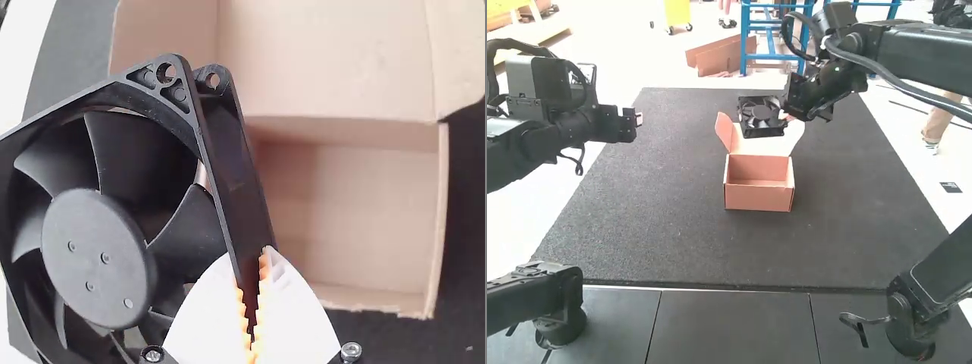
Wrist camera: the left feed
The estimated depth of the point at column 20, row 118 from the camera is 23.2 in.
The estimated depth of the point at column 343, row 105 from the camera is 10.3 in.
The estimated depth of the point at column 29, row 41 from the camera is 24.8 in.
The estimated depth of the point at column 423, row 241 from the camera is 12.3 in.
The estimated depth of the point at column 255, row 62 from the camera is 11.4 in.
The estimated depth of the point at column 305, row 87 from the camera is 10.7 in.
